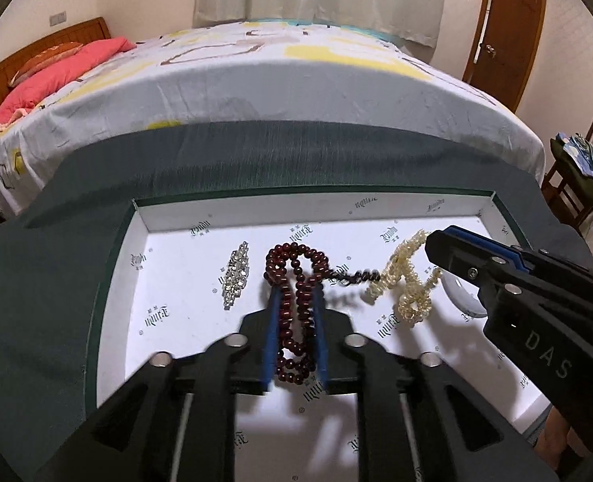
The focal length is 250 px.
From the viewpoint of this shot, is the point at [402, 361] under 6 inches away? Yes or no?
yes
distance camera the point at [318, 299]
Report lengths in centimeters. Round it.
around 11 centimeters
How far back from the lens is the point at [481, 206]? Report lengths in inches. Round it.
around 8 inches
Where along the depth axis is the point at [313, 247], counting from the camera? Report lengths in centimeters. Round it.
around 17 centimeters
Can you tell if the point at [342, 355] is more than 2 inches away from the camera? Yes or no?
yes
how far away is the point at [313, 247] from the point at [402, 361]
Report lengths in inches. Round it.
around 4 inches
